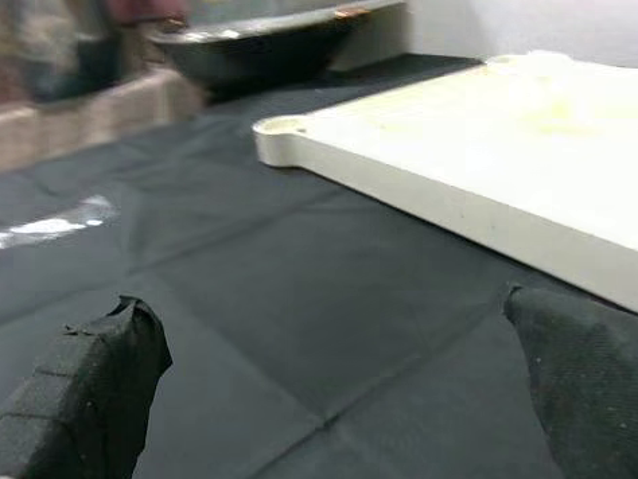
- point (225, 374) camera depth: 10.8 in
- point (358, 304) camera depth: 12.6 in
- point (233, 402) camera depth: 10.0 in
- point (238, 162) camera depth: 22.0 in
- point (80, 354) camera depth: 3.0 in
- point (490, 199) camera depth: 14.2 in
